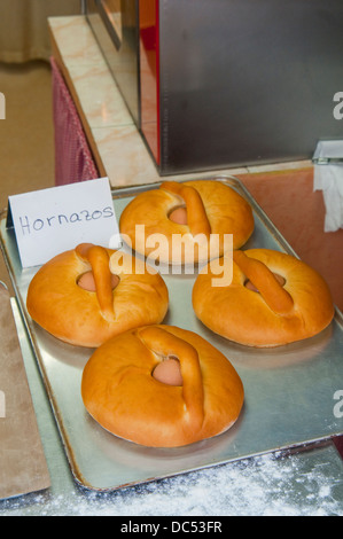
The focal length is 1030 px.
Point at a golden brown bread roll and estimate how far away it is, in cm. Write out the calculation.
Position in the image: (157, 399)
Edges: (83, 379), (243, 398)
Apparent size = √((243 - 83)² + (398 - 379)²) = 161 px
Physical size ≈ 17.8 cm
Depth = focal length · physical size / apparent size = 1030 · 17.8 / 161 = 113.9 cm
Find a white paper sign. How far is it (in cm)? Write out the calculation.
Position in the image: (63, 219)
Edges: (15, 231), (112, 208)
Apparent size = √((112 - 15)² + (231 - 208)²) = 100 px
Physical size ≈ 13.1 cm
Depth = focal length · physical size / apparent size = 1030 · 13.1 / 100 = 134.9 cm
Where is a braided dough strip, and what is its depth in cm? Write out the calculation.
Position in the image: (186, 365)
Edges: (157, 327), (203, 418)
Apparent size = √((203 - 157)² + (418 - 327)²) = 102 px
Physical size ≈ 11.2 cm
Depth = focal length · physical size / apparent size = 1030 · 11.2 / 102 = 113.1 cm
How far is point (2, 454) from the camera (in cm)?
111.7
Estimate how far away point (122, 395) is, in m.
1.136
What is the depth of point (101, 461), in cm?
110.7
